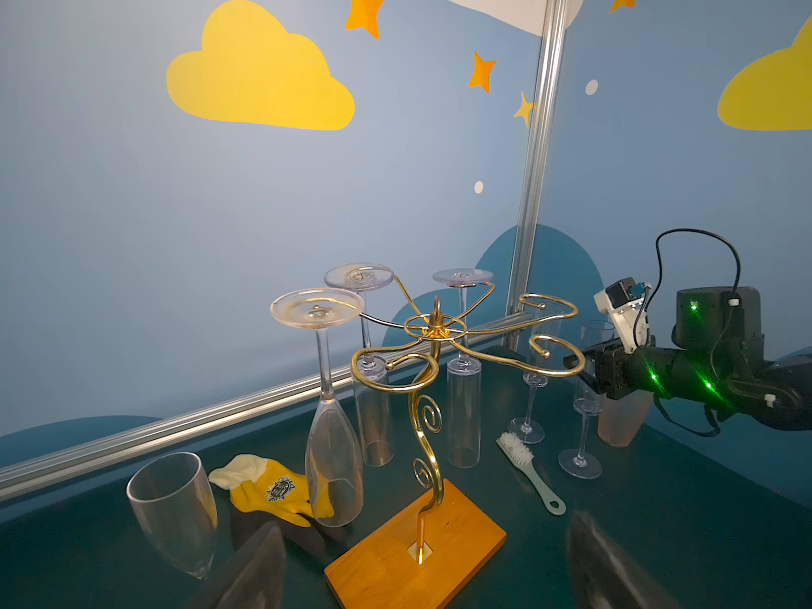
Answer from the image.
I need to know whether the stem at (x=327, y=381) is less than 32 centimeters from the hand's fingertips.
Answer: yes
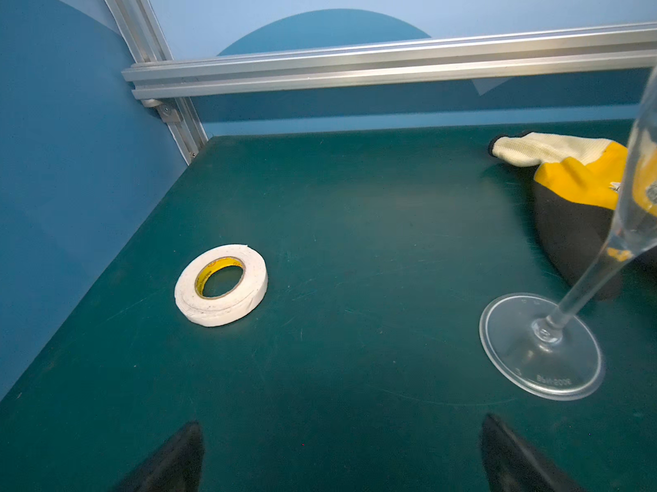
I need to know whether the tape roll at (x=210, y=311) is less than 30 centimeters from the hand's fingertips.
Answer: yes
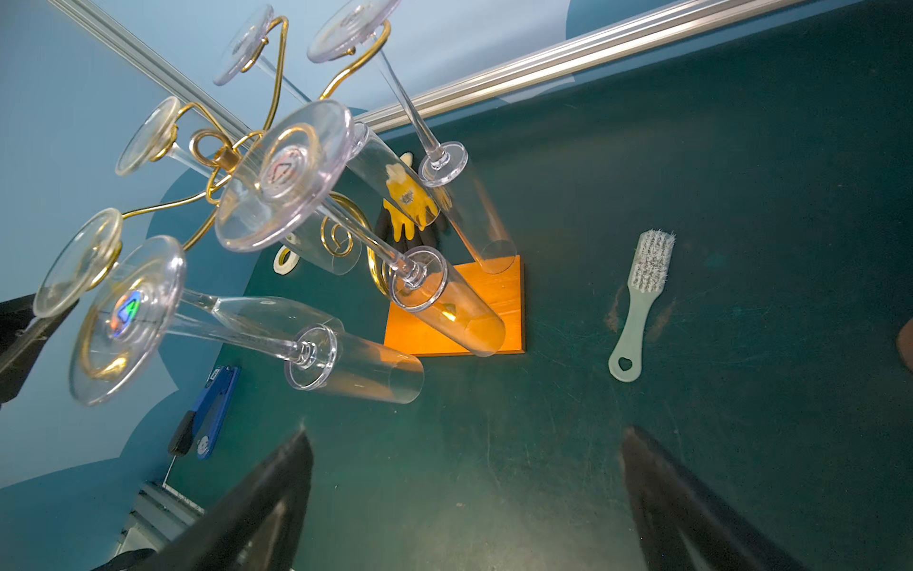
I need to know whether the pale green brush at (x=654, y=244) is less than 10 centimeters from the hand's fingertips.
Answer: no
